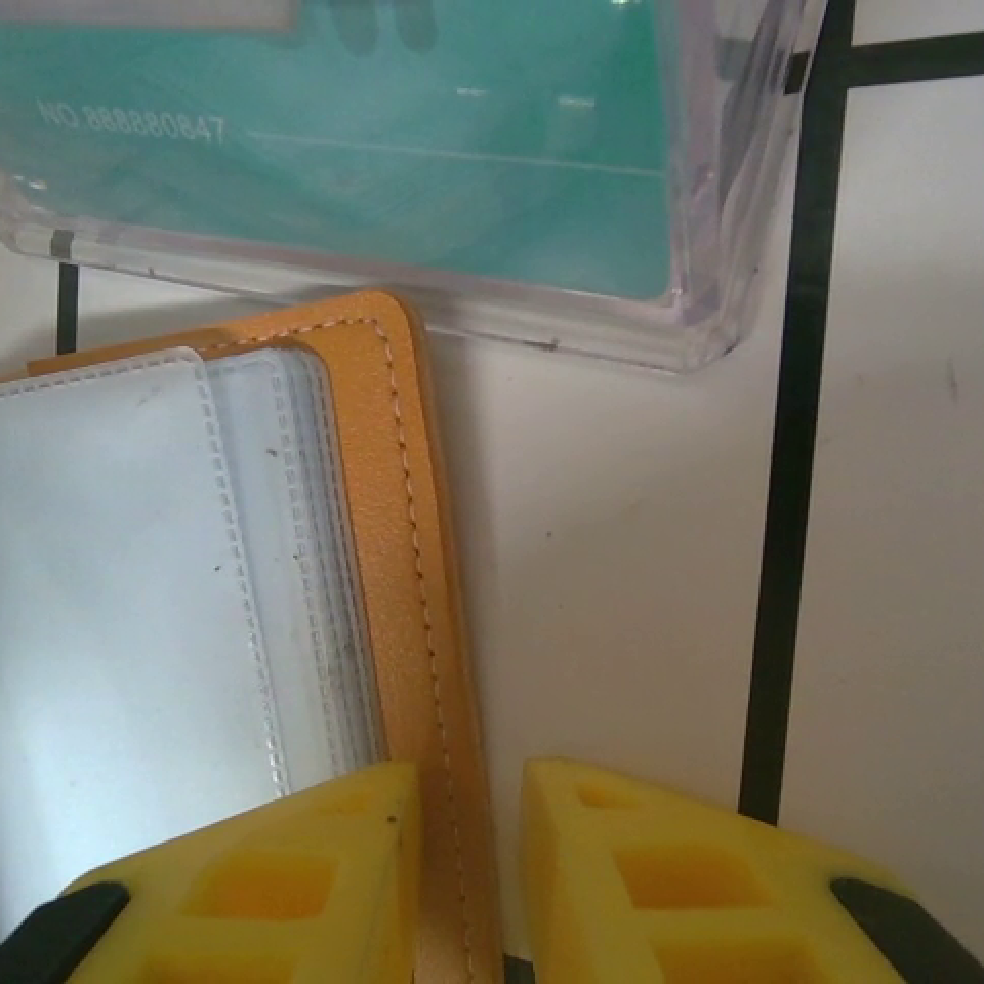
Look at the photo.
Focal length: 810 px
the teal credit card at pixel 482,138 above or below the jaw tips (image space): Above
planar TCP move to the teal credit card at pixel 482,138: Right by 0.0 inches and up by 2.7 inches
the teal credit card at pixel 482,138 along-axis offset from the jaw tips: 0.2 inches
